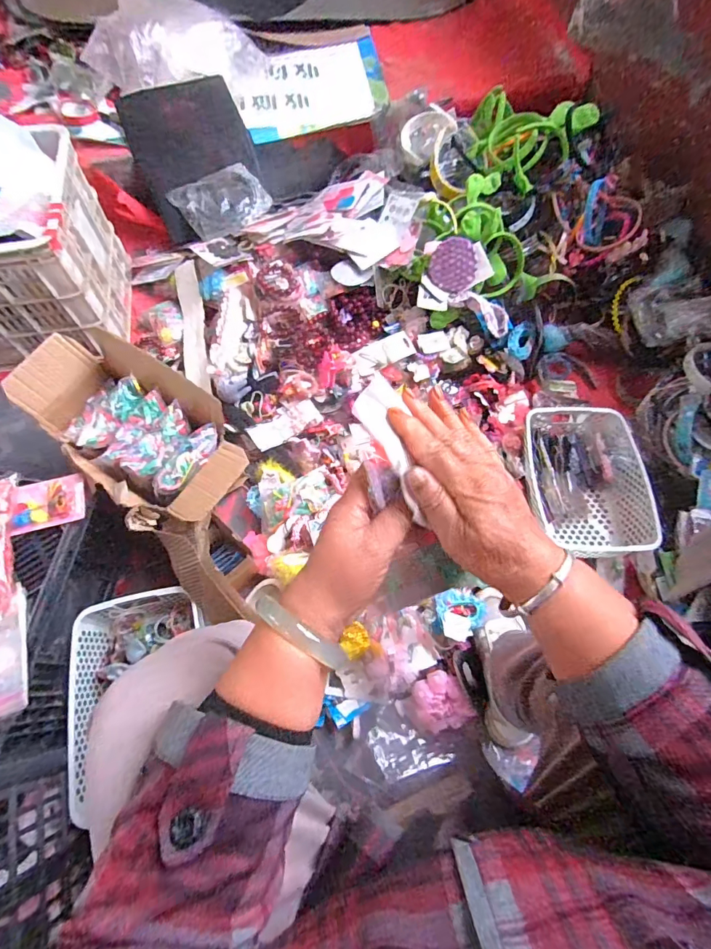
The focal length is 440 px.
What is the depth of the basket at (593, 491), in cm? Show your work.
Endpoints: (593, 407), (593, 558)
Real span ≈ 29.5 cm
Span in the image = 558 − 407 = 151 px
Distance from the camera = focal length × real span / span in the image = 440 × 29.5 / 151 = 86.0 cm
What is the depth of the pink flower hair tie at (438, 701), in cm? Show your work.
Endpoints: (422, 677), (457, 729)
Real span ≈ 10.2 cm
Span in the image = √((457 − 422)² + (729 − 677)²) = 63 px
Distance from the camera = focal length × real span / span in the image = 440 × 10.2 / 63 = 71.2 cm
